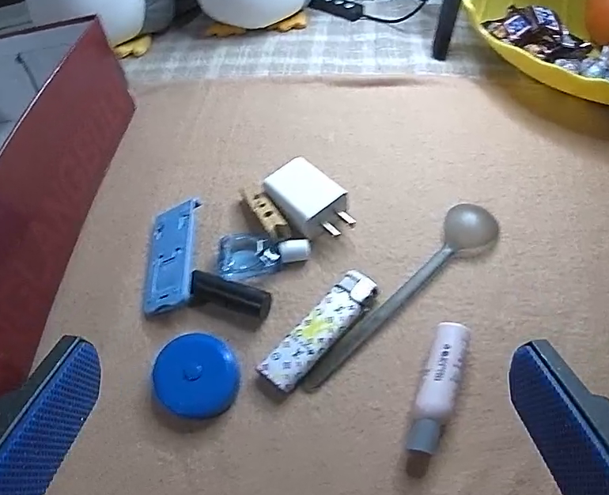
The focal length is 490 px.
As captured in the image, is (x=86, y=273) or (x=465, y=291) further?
(x=86, y=273)

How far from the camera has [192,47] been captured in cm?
46.4

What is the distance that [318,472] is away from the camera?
0.234 m

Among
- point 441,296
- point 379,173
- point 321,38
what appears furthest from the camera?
point 321,38

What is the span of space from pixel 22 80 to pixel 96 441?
32.9 cm

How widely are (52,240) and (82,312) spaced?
53 millimetres

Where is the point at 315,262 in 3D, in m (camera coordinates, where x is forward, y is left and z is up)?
(0.305, -0.007, -0.010)

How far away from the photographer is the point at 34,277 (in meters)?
0.279

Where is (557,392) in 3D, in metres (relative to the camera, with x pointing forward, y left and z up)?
(0.087, -0.051, -0.030)

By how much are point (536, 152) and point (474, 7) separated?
150mm

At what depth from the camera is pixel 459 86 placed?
386 millimetres

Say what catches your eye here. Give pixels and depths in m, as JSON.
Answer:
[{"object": "black cylinder", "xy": [232, 296], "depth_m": 0.283}, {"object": "blue flat holder", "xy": [168, 257], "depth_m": 0.302}, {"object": "red box", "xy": [17, 220], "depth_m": 0.259}, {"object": "white charger plug", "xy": [307, 196], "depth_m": 0.306}, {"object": "grey spoon", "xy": [412, 285], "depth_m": 0.285}, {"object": "patterned lighter", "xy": [317, 340], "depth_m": 0.265}]

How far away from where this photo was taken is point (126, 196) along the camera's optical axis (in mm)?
353

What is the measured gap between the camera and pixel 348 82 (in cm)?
39.9

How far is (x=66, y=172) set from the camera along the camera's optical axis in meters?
0.312

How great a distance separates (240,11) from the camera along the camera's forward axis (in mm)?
434

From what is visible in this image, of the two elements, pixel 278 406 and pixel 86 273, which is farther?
pixel 86 273

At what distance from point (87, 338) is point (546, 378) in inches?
10.79
